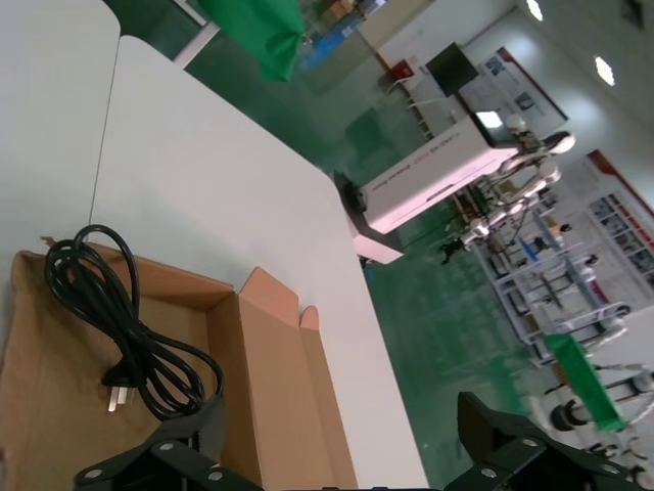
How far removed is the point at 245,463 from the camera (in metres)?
0.386

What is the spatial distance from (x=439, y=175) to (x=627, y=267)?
348.7 cm

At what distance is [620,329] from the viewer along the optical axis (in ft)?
13.469

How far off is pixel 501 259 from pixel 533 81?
7.910 ft

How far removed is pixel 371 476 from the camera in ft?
1.857

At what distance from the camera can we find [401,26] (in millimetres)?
5210

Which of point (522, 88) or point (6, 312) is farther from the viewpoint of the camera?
point (522, 88)

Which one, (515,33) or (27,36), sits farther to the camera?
(515,33)

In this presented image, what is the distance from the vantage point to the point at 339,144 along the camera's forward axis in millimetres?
3578

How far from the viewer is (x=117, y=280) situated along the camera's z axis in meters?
0.340

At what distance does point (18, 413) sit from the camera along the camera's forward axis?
0.277 m

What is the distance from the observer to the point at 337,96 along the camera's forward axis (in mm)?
4136

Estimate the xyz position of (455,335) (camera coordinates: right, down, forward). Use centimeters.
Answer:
(108.5, 75.3, 343.1)

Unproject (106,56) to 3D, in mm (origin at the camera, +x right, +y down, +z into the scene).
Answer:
(-323, -277, 576)

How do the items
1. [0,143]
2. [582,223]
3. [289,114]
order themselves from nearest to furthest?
[0,143] → [289,114] → [582,223]

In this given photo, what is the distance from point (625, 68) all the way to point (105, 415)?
5989 mm

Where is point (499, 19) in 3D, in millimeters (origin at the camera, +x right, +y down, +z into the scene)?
(2297, -3064, 5340)

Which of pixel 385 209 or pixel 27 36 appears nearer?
pixel 27 36

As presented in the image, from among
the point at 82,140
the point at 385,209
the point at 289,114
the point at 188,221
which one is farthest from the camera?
the point at 289,114

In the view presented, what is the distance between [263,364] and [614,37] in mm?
5897

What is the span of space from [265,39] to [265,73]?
157 mm

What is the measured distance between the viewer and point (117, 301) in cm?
34.2

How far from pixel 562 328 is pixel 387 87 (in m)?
3.628
